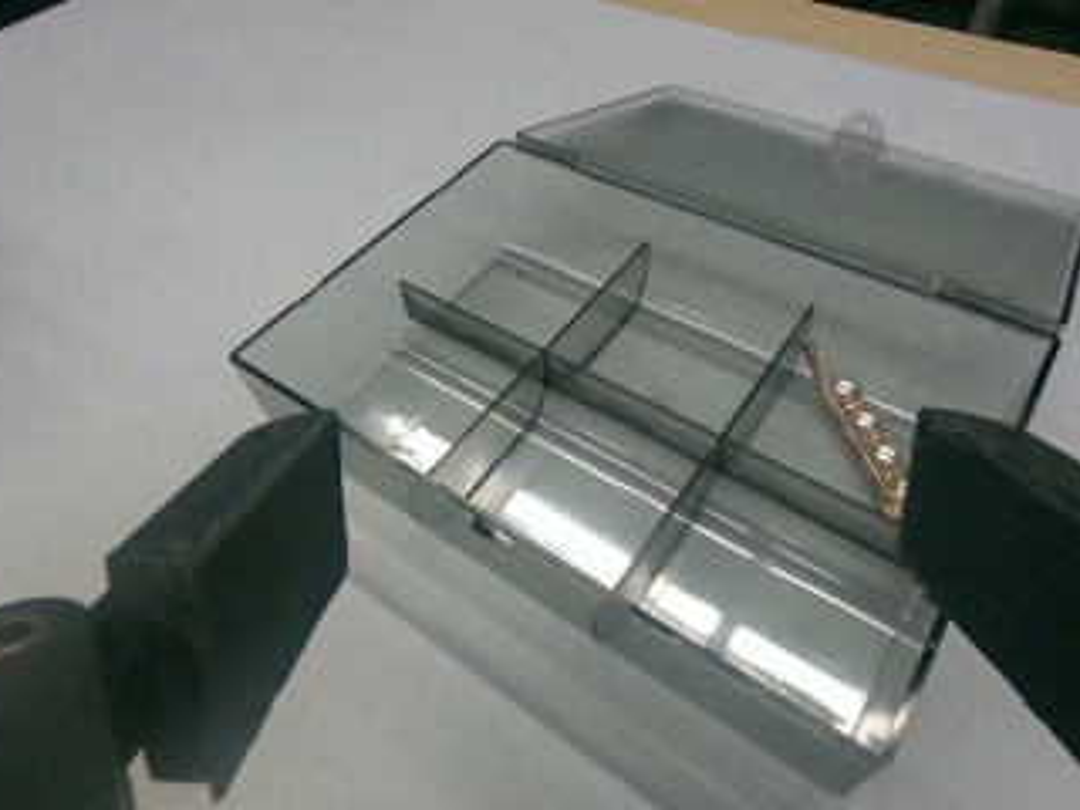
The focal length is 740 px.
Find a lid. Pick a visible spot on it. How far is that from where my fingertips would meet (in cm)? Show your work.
Where the fingertips would meet: at (613, 447), depth ~ 11.2 cm
Lid: at (960, 234), depth ~ 27.4 cm
Forward = object depth - fingertip depth = 27.4 - 11.2 = 16.2 cm
Right of the fingertips ~ 14.3 cm
Down from the fingertips ~ -7.0 cm
Total distance = sqrt(forward**2 + right**2 + down**2) = sqrt(16.2**2 + 14.3**2 + (-7.0)**2) = 22.7 cm
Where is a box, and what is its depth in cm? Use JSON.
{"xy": [629, 447], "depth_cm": 22.1}
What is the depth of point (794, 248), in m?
0.216
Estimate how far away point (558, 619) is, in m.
0.193
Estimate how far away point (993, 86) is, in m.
0.372
